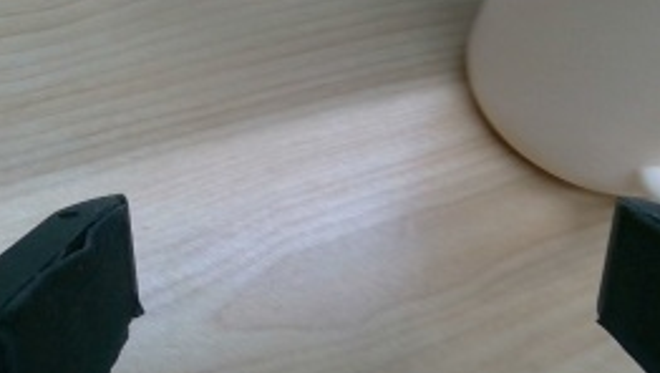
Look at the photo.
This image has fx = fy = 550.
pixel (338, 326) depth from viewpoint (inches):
5.1
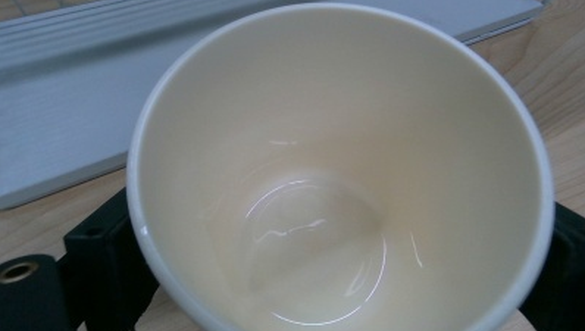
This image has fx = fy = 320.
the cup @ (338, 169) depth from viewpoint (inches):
5.2
